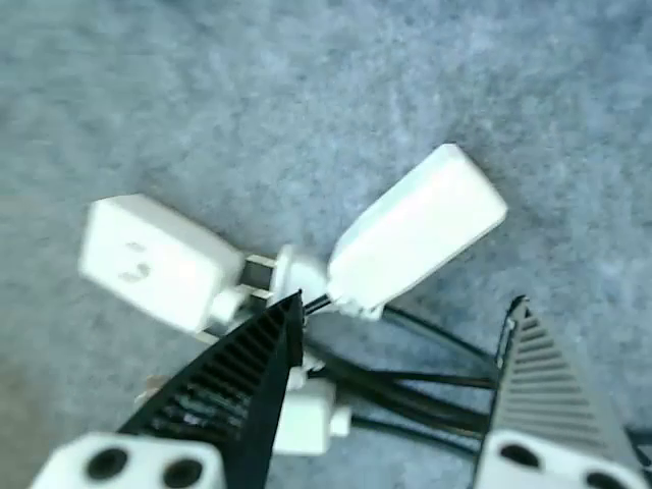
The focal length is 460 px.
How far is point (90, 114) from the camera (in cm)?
15.3
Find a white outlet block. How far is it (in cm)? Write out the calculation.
Pixel: (146, 254)
Opposite edges: (87, 220), (216, 294)
Apparent span = √((216 - 87)² + (294 - 220)²) = 149 px
Actual span ≈ 4.9 cm
Distance = focal length · actual span / apparent span = 460 · 4.9 / 149 = 15.1 cm
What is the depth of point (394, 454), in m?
0.191
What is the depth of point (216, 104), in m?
0.142
